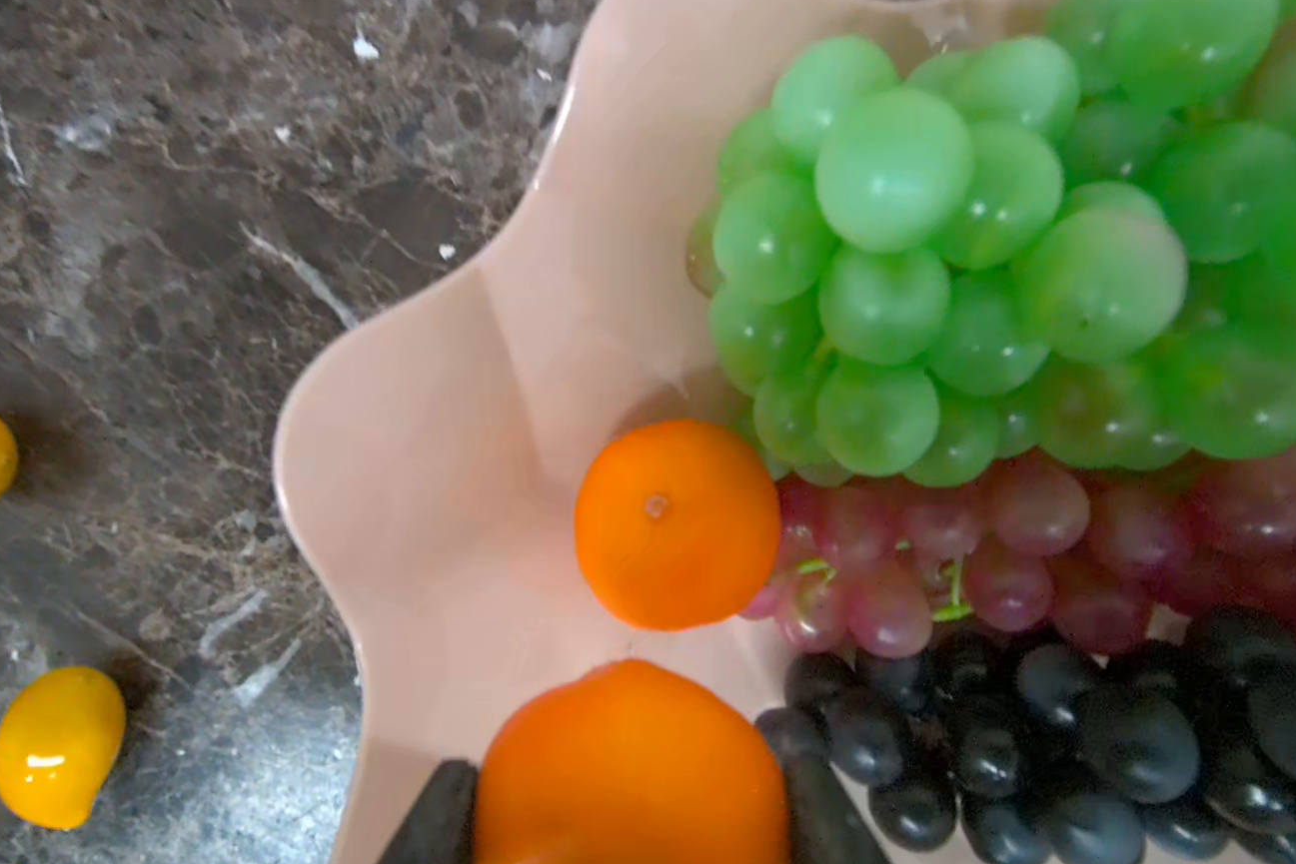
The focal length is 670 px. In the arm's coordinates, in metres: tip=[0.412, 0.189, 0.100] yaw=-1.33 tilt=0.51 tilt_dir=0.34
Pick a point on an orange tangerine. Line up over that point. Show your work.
Orange tangerine: pixel (632, 854)
Going straight down, the gripper lands at: (627, 795)
Gap right in the picture: about 0.002 m
Gap up in the picture: about 0.003 m
Picture right, in the arm's axes = (cos(yaw), sin(yaw)) = (cos(-1.33), sin(-1.33)) = (0.238, -0.971)
Picture up, in the arm's axes = (-sin(yaw), cos(yaw)) = (0.971, 0.238)
Move = gap right * picture right + gap up * picture up = 0.002 * (0.238, -0.971) + 0.003 * (0.971, 0.238) = (0.003, -0.001) m
New position = tip + move = (0.412, 0.189) + (0.003, -0.001) = (0.415, 0.188) m
Distance to move = sqrt(0.003^2 + (-0.001)^2) = 0.003 m
Lined up to begin with (within 0.02 m)? 0.003 < 0.02, so yes
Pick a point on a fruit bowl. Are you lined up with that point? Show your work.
Fruit bowl: pixel (425, 463)
Going straight down, the gripper lands at: (627, 795)
Gap right in the picture: about -0.042 m
Gap up in the picture: about 0.043 m
Picture right, in the arm's axes = (cos(yaw), sin(yaw)) = (cos(-1.33), sin(-1.33)) = (0.238, -0.971)
Picture up, in the arm's axes = (-sin(yaw), cos(yaw)) = (0.971, 0.238)
Move = gap right * picture right + gap up * picture up = -0.042 * (0.238, -0.971) + 0.043 * (0.971, 0.238) = (0.032, 0.051) m
New position = tip + move = (0.412, 0.189) + (0.032, 0.051) = (0.444, 0.240) m
Distance to move = sqrt(0.032^2 + 0.051^2) = 0.060 m
Lined up (within 0.02 m)? 0.060 >= 0.02, so no
